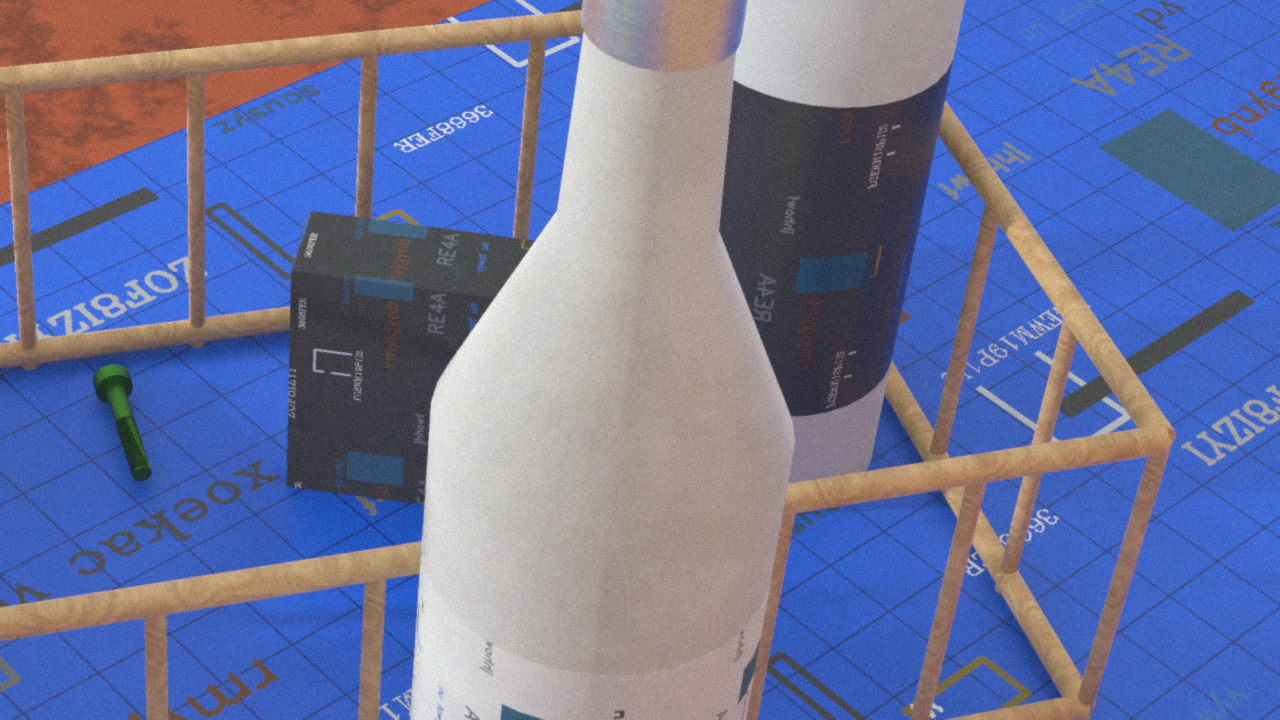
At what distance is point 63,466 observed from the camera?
812mm

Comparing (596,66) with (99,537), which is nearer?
(596,66)

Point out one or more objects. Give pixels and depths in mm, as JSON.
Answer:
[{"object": "bolt", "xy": [116, 395], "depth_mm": 826}]

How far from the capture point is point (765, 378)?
0.56 meters

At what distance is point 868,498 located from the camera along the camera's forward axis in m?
0.68

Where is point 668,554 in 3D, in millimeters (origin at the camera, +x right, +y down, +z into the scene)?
(6, 39, 544)

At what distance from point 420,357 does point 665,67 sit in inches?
11.63

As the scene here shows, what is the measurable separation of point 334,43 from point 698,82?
1.054 ft

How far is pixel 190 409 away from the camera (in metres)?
0.84

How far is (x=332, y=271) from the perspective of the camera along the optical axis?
762mm

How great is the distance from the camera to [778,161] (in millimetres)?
743

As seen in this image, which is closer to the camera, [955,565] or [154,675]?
[154,675]

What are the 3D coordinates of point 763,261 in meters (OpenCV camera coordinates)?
(0.034, -0.027, 0.765)

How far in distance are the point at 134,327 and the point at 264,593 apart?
0.781 feet

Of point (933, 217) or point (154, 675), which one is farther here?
point (933, 217)

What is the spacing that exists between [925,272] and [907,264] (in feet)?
0.45

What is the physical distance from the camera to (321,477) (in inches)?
31.91

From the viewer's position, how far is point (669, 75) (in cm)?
49.7
